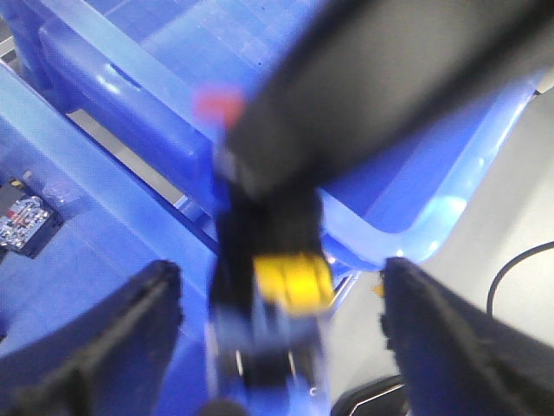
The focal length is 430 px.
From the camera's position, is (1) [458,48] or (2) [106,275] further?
(2) [106,275]

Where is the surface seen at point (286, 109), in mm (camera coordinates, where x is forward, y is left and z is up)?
(112, -2, 21)

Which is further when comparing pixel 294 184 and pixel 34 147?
pixel 34 147

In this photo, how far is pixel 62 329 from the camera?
81 mm

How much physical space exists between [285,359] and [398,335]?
3.5 cm

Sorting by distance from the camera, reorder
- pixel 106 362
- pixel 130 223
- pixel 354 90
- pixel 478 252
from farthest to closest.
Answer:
pixel 478 252
pixel 130 223
pixel 354 90
pixel 106 362

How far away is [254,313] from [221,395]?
0.03 m

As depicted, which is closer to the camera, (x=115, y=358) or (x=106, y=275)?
(x=115, y=358)

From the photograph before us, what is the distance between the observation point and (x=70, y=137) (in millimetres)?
175

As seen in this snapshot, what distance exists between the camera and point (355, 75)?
0.10m

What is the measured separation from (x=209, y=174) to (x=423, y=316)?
0.15 meters

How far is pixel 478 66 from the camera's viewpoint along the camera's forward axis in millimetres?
84

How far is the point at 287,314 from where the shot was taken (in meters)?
0.12

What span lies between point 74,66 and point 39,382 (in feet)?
0.60

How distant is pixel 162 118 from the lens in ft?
0.67

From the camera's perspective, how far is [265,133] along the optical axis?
11.8 centimetres

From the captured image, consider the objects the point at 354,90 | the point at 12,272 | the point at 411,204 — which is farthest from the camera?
the point at 12,272

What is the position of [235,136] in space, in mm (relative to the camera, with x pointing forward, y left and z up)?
(124, 12, 16)

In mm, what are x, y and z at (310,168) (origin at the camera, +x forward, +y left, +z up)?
(111, -9, 6)

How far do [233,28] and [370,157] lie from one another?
1.139 ft

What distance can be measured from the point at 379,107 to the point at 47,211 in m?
0.26

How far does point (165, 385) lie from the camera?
0.947 feet

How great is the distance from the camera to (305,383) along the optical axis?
0.13 m
